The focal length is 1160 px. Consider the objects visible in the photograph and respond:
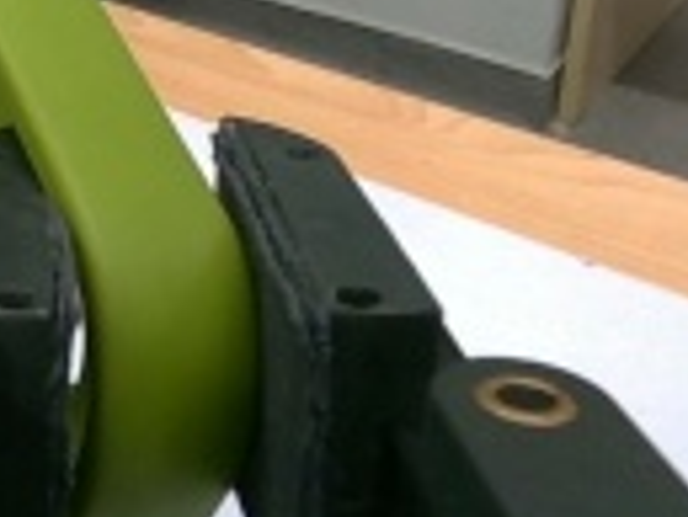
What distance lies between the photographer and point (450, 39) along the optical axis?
1663 millimetres

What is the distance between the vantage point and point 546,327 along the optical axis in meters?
0.41

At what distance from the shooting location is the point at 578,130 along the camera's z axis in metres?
1.66

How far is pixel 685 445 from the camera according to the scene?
0.37 meters

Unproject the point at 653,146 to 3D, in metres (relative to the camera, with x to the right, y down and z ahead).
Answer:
(0.382, -0.150, 1.635)

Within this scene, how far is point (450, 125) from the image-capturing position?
0.54 m

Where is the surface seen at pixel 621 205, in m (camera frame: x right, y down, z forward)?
(0.104, -0.023, 0.499)

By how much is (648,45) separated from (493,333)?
4.995 feet

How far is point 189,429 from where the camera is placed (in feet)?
0.27

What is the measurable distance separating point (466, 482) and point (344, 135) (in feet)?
1.53

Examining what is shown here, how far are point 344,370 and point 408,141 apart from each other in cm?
45.9

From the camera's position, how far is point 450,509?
0.07 meters

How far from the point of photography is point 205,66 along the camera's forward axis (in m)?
0.57

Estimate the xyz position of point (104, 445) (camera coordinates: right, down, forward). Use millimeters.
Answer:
(-17, 13, 81)

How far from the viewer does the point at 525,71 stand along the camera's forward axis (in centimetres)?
164.0
